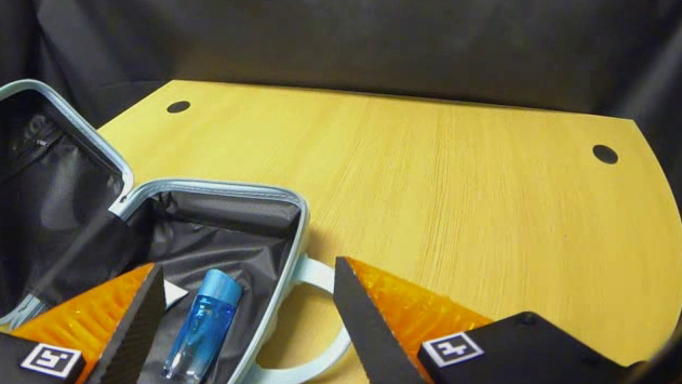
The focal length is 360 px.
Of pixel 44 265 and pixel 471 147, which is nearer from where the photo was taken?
pixel 44 265

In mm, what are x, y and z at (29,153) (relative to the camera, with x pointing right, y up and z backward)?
(-338, 31, -271)

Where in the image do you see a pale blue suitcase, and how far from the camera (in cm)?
(244, 193), 38.3 cm

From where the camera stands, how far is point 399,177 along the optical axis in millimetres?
513

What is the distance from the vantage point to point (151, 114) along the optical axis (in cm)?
65.9

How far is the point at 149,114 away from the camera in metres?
0.66

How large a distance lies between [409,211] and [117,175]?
0.38m

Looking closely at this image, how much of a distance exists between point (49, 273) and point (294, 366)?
0.28 metres

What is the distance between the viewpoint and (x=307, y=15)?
1.918 feet

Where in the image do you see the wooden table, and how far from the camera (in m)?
(450, 177), 0.513 m

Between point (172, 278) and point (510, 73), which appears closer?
point (172, 278)

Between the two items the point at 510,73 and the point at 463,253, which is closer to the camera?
the point at 463,253

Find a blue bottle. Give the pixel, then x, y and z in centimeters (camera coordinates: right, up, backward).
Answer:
[201,323], at (-12.1, -15.1, -29.9)

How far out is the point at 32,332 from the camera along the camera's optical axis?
0.07 meters

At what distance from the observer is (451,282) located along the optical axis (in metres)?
0.38

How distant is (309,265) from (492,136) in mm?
423

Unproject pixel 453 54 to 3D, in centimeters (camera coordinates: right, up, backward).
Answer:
(23.1, 27.6, -60.1)

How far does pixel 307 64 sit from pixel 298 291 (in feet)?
1.68

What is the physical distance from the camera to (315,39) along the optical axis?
0.62m

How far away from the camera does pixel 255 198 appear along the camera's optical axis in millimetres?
382
